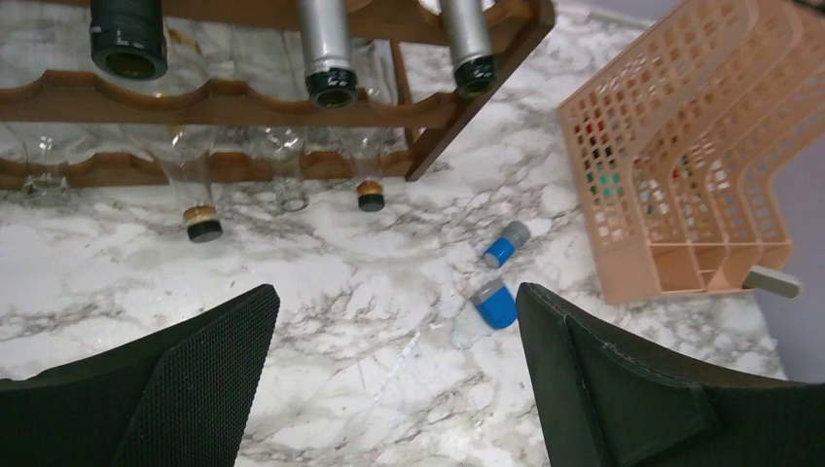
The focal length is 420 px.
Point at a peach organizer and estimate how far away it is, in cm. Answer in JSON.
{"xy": [689, 121], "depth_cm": 55.9}
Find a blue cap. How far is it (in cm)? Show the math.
Location: (493, 301)
Endpoints: (483, 286), (510, 324)
Size in the image = √((510 - 483)² + (324 - 286)²) = 47 px
Physical size ≈ 5.5 cm
Distance from the camera = focal length · physical size / size in the image = 420 · 5.5 / 47 = 49.1 cm
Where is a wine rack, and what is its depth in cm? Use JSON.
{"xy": [70, 97], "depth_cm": 27.8}
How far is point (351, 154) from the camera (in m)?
0.45
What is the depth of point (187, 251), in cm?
40.5
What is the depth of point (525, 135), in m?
0.63
